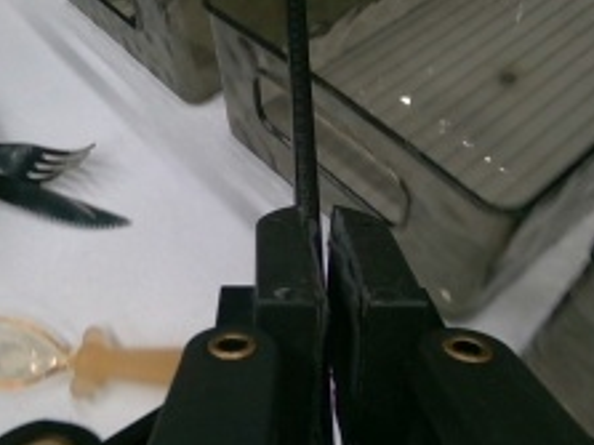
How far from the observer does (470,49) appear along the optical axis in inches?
12.62

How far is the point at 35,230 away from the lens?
0.868 feet

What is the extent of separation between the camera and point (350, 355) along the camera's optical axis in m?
0.078

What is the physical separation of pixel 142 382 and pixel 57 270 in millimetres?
70

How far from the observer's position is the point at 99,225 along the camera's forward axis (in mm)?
263

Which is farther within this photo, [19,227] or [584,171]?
[19,227]

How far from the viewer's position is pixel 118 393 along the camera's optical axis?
21.9 centimetres

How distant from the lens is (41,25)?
35.6cm

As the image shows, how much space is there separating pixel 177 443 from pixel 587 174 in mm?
181

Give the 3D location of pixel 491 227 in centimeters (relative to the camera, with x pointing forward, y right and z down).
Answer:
(17.6, 5.7, 0.2)

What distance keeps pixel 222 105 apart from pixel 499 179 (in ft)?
0.468

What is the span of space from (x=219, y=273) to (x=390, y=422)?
17.7cm

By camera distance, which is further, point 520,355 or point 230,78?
point 230,78

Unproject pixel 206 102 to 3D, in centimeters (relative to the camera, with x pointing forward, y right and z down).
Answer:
(30.8, -4.9, -6.4)

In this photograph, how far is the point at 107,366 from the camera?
0.214 m

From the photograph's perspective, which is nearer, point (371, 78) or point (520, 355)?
point (520, 355)

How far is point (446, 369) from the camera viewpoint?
0.218 feet

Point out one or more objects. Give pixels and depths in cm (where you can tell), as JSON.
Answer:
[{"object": "thin black stick", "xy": [299, 65]}, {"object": "amber plastic spoon", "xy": [25, 358], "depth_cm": 22.7}]
